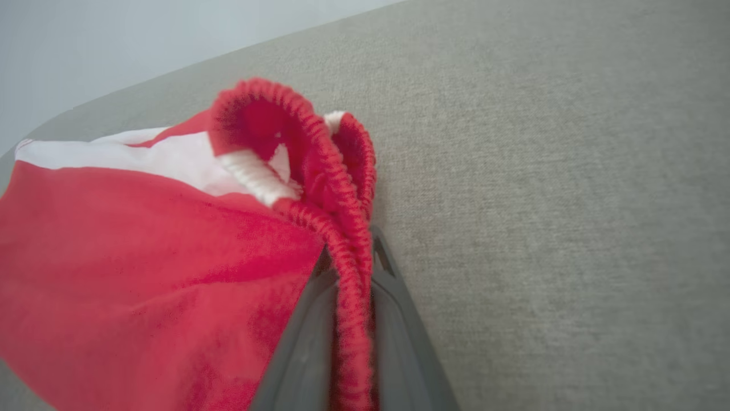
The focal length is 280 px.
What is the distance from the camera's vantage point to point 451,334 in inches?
3.61

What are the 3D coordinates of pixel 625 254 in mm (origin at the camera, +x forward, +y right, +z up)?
(88, 85, -9)

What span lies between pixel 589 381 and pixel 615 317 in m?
0.02

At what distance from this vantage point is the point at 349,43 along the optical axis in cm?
21.9

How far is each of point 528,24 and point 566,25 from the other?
0.068 feet

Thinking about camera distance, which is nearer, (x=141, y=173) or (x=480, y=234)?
(x=480, y=234)

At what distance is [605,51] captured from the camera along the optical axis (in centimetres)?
13.5

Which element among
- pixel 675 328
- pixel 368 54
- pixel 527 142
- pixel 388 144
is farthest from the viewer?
pixel 368 54

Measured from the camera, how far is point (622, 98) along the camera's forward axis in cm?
11.7

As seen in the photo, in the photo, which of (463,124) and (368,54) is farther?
(368,54)

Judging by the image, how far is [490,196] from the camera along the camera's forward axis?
4.34 inches

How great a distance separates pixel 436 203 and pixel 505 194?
2.6 cm

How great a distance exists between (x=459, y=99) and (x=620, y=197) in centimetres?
8.4

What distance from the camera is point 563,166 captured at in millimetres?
108

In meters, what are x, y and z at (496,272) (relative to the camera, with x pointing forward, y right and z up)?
(0.096, 0.045, -0.016)

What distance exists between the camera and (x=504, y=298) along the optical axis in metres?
0.09

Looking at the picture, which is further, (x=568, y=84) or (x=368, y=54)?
(x=368, y=54)

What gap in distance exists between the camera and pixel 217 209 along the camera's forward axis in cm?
12.9

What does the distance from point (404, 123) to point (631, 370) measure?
0.13 meters

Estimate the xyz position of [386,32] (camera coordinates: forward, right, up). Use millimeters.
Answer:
(211, 15, 148)

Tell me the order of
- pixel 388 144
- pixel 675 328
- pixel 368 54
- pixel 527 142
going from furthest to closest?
pixel 368 54 > pixel 388 144 > pixel 527 142 > pixel 675 328

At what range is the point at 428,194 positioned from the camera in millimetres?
118

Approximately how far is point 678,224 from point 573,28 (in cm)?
13.0
